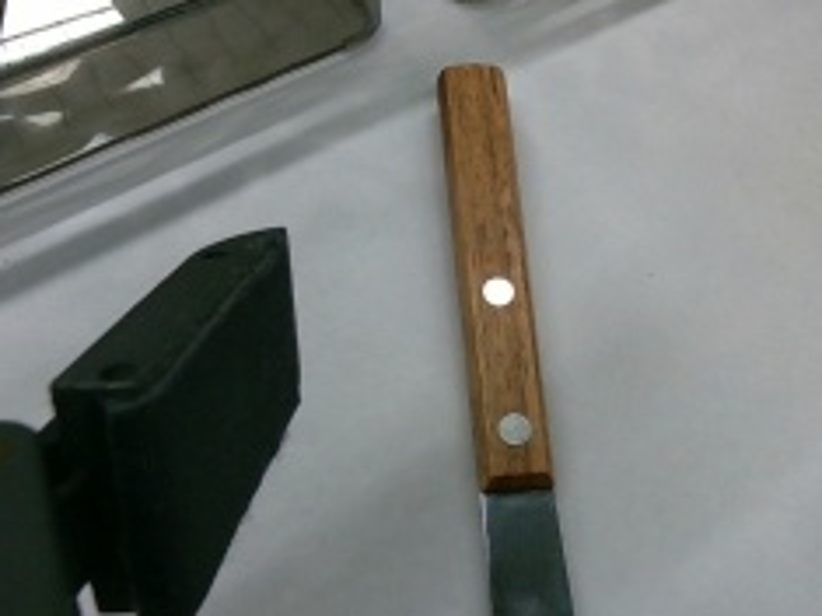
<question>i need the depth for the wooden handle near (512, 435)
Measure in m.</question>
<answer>0.14 metres.</answer>
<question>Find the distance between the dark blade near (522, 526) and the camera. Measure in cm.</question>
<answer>13 centimetres.</answer>
